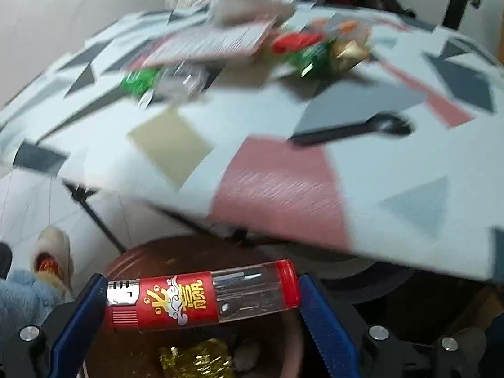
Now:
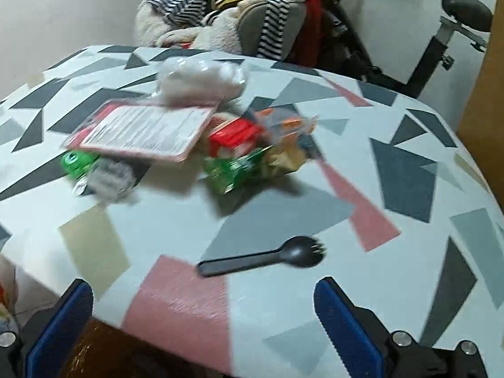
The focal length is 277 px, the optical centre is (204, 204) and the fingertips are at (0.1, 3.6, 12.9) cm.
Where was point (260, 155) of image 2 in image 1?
[328, 45]
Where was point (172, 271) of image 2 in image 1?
[262, 147]
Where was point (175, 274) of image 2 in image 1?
[265, 149]
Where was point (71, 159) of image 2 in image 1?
[133, 78]
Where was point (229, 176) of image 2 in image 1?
[303, 62]
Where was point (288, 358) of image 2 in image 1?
[410, 223]
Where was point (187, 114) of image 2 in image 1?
[246, 27]
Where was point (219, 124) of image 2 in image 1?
[279, 36]
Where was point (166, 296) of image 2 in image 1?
[260, 170]
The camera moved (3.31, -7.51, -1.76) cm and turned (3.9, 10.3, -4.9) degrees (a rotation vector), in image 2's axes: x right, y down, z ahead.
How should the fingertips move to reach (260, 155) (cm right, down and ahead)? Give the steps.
Same point in image 1: (328, 45)
Lens distortion: too large to triangulate
Depth by eye: about 24.3 cm
Right of the camera = (x - centre x) * depth / focal length = (260 - 204) * 24.3 / 277 = 4.9 cm
Down from the camera = (y - centre y) * depth / focal length = (155 - 204) * 24.3 / 277 = -4.3 cm
From the fingertips = (right, down, depth) - fingertips = (4.9, -4.3, 24.3) - (0.1, 3.6, 12.9) = (4.8, -7.9, 11.4) cm
Between the fingers? no
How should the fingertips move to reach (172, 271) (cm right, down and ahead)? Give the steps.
Same point in image 1: (262, 147)
Lens distortion: small
Without the rotation = (262, 147) rotated by (-3.9, -10.3, 4.9) degrees = (215, 170)
Disparity in y = 170 - 271 = -101 px
Pixels from centre = 170 - 204 = -34 px
Depth = (focal length * move down - pixels from centre * move ahead) / disparity = (277 * (-7.51) - (-34) * (-1.76)) / (-101) = (-2080.27 - 59.84) / (-101) = -2140.11 / (-101) = 21.2 cm
Right of the camera = (x - centre x) * depth / focal length = (172 - 204) * 21.2 / 277 = -2.4 cm
Down from the camera = (y - centre y) * depth / focal length = (271 - 204) * 21.2 / 277 = 5.1 cm
From the fingertips = (right, down, depth) - fingertips = (-2.4, 5.1, 21.2) - (0.1, 3.6, 12.9) = (-2.5, 1.5, 8.3) cm
Between the fingers? no
